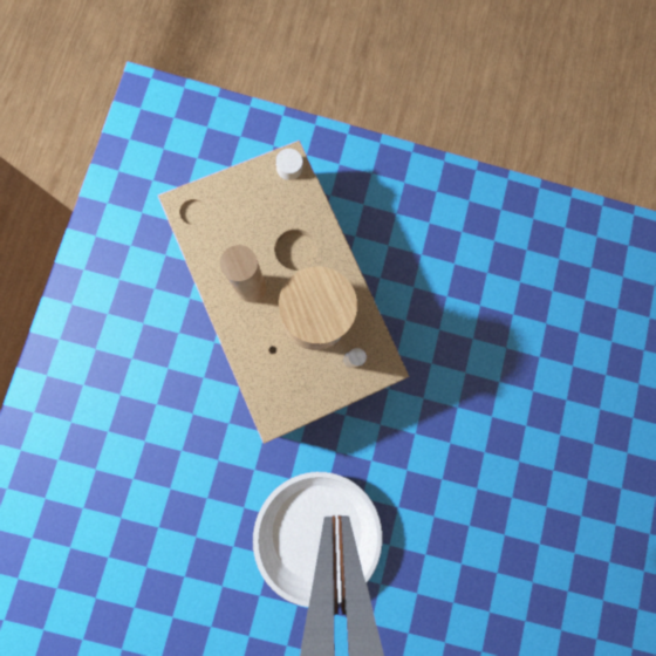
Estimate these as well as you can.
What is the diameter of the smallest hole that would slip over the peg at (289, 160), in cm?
1.6
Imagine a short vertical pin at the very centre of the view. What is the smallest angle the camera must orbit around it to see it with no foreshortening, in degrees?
82
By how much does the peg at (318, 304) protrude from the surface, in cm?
4.7
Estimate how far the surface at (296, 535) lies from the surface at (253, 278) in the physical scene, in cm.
18.8
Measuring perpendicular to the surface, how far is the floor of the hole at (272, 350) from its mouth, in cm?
0.8
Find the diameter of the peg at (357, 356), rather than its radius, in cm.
1.0
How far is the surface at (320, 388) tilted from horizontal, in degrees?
0
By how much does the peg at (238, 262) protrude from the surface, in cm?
5.9
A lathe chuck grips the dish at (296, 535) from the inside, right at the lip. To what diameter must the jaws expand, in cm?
8.0
